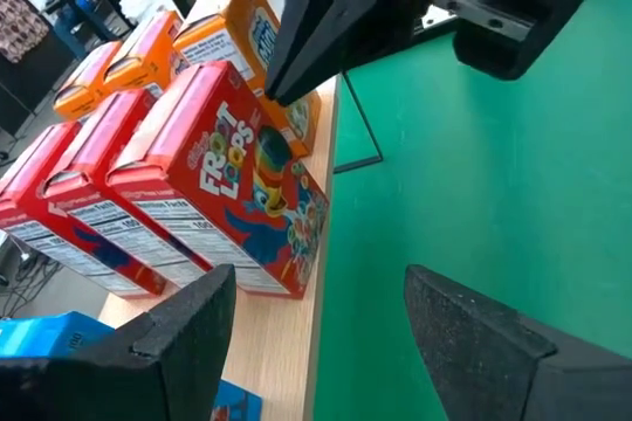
What sign is the red cereal box at pixel (208, 171)'s horizontal offset from centre if leftward counts as positive, positive or negative?
positive
A crop window starts centred on the image; to bring it closer to the red cereal box at pixel (208, 171), should it slide right or left?
left
